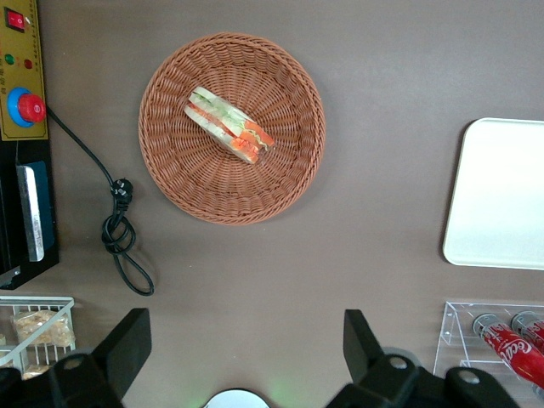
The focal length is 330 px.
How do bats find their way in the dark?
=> Many bats make high-pitched calls and listen for the echoes.
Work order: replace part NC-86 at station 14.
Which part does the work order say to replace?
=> NC-86
Check whether the width of the round reddish-brown wicker basket at (170, 166) is under 40 cm.
=> Yes
How much jaw opening does the sandwich at (229, 125) require? Use centimeters. No need to be exact.
=> 5
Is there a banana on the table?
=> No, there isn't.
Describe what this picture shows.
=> A robot's-eye view of a grey table with a wrapped sandwich in a wicker basket, a pale tray, a wire rack, red drink containers in a clear holder, and a black and yellow device with a cable.
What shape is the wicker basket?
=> Round
